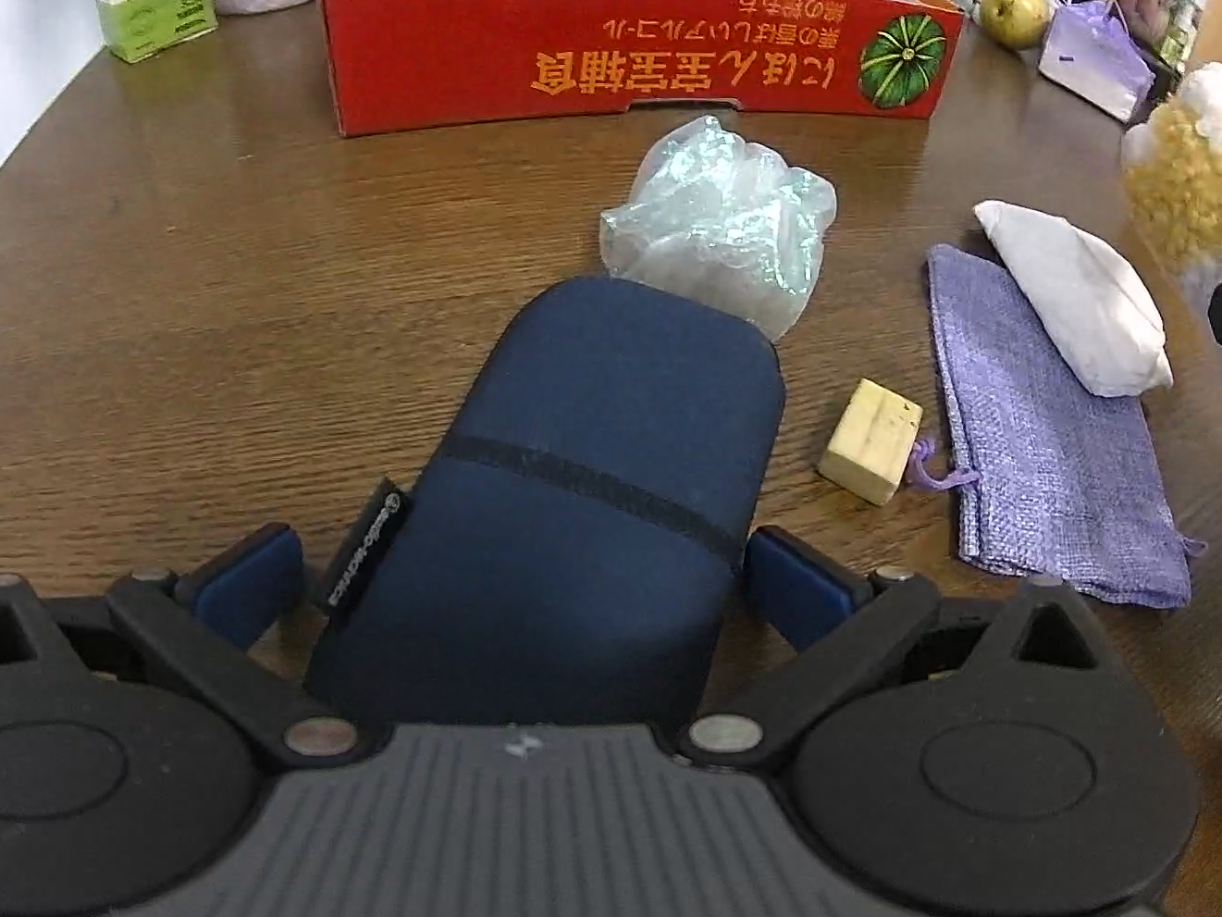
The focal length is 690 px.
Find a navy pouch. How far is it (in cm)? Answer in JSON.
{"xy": [557, 573], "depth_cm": 12.2}
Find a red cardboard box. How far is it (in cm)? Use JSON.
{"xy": [562, 9], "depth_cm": 25.9}
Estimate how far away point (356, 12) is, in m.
0.244
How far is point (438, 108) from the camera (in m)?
0.286
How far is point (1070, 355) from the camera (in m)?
0.188
